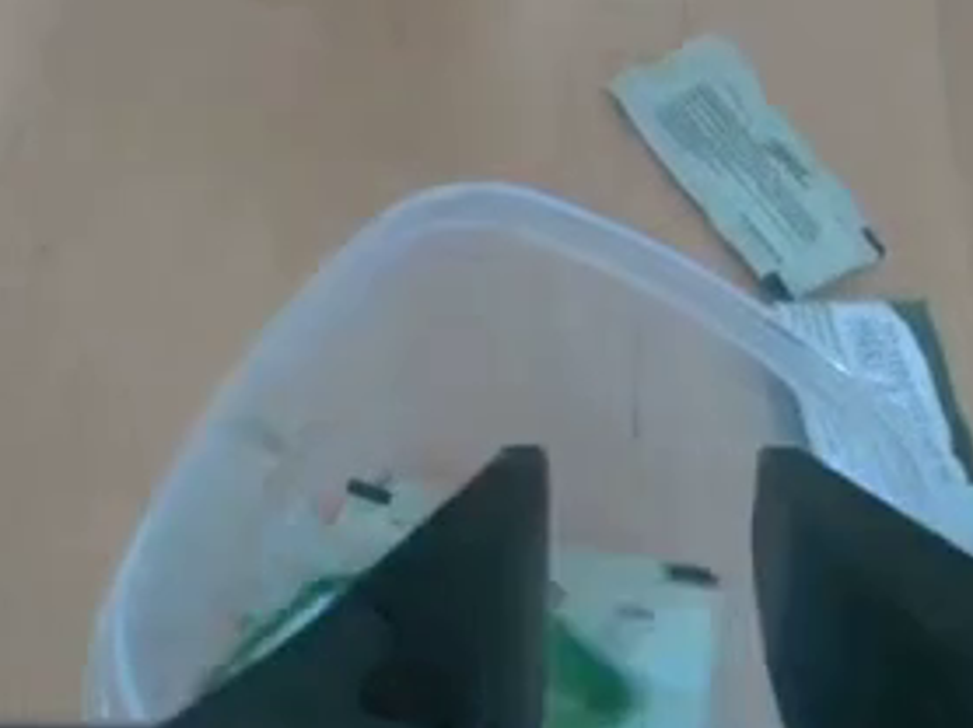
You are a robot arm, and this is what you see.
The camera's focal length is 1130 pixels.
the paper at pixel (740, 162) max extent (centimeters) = 6
